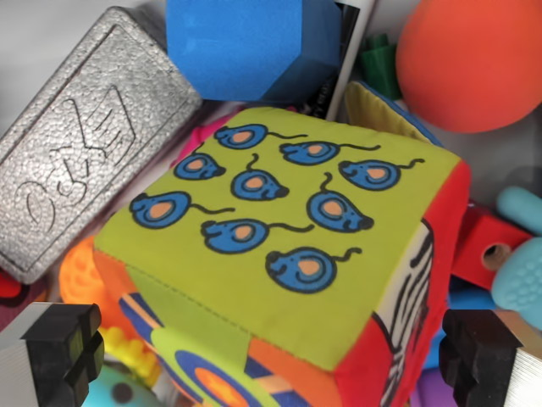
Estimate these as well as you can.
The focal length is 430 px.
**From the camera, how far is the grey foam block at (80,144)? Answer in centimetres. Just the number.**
18.3

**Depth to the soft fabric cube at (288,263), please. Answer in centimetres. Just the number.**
9.6

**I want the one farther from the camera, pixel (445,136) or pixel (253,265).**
pixel (445,136)

